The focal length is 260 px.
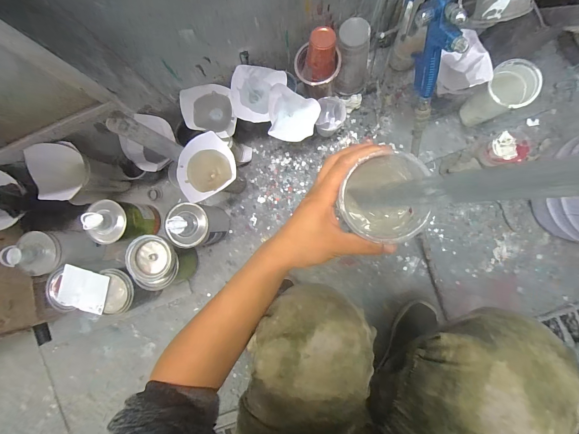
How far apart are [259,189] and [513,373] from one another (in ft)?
1.91

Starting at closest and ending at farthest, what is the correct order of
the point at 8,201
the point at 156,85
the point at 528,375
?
the point at 528,375 → the point at 156,85 → the point at 8,201

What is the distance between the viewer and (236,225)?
2.303ft

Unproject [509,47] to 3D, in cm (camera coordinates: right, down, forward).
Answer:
(46.7, -36.0, 55.8)

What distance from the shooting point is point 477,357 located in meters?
0.29

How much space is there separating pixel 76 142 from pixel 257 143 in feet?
1.29

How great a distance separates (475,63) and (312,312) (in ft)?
1.84

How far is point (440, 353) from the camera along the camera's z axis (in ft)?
1.07

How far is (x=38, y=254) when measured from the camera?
572 mm

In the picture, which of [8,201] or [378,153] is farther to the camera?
[8,201]

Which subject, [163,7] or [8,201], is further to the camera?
[8,201]

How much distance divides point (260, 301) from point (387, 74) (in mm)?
644

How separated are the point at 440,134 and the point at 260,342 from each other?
63.4cm

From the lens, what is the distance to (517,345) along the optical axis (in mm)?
274

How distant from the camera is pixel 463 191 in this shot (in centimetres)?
19.6

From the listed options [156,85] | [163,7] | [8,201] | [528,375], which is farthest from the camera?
[8,201]

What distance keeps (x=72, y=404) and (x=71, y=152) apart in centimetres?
66.6

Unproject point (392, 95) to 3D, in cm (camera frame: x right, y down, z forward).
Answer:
(26.1, -30.8, 66.7)

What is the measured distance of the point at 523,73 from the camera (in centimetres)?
51.2

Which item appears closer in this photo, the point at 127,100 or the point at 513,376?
the point at 513,376

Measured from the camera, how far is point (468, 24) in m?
0.52

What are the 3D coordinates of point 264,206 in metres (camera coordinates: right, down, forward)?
(-0.066, -0.029, 0.701)

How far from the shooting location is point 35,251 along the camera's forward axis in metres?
0.57
